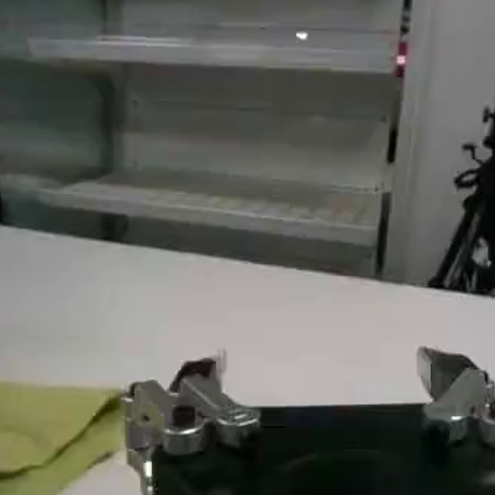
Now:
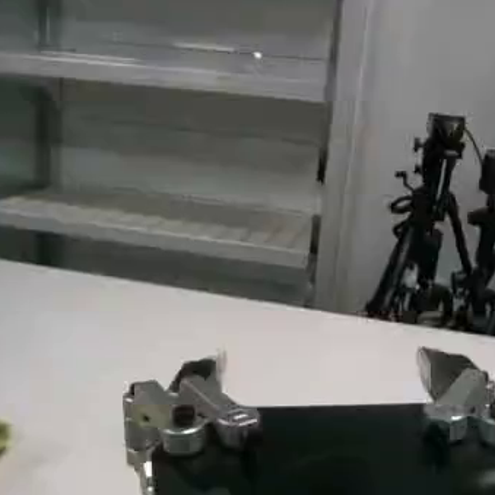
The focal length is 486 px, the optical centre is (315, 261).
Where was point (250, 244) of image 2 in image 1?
[315, 222]
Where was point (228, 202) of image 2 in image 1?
[288, 181]
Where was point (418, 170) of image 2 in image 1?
[487, 141]
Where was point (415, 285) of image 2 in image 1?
[485, 261]
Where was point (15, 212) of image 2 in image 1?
[84, 196]
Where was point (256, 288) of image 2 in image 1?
[317, 267]
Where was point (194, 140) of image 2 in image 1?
[254, 120]
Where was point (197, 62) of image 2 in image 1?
[255, 40]
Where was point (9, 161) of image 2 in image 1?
[78, 147]
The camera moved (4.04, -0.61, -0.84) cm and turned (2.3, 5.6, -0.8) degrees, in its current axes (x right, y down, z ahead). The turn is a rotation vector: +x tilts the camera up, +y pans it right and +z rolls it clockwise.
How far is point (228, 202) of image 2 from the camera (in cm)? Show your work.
Match in image 1: (288, 181)
Lens distortion: small
Corrected for the turn = (288, 181) rotated by (-2.3, -5.6, 0.8) degrees = (241, 200)
Parallax in x = 241 - 228 = 13 px
Pixels from centre = 241 - 315 = -74 px
Depth = (focal length * move right - pixels from centre * move ahead) / parallax = (486 * 4.04 - (-74) * (-0.84)) / 13 = (1963.44 - 62.16) / 13 = 1901.28 / 13 = 146.3 cm
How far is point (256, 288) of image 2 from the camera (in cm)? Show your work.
Match in image 1: (317, 267)
Lens distortion: small
Corrected for the turn = (317, 267) rotated by (-2.3, -5.6, 0.8) degrees = (269, 286)
Parallax in x = 269 - 256 = 13 px
Pixels from centre = 269 - 315 = -46 px
Depth = (focal length * move right - pixels from centre * move ahead) / parallax = (486 * 4.04 - (-46) * (-0.84)) / 13 = (1963.44 - 38.64) / 13 = 1924.8 / 13 = 148.1 cm
